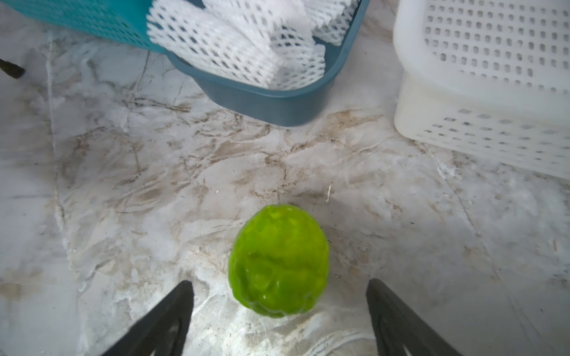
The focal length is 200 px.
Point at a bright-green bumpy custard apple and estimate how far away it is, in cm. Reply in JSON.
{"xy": [278, 273], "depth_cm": 11.3}
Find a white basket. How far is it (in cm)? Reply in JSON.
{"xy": [484, 101], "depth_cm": 8.8}
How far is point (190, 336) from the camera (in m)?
0.168
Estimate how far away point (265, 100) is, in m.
0.157
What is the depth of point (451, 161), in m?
0.183
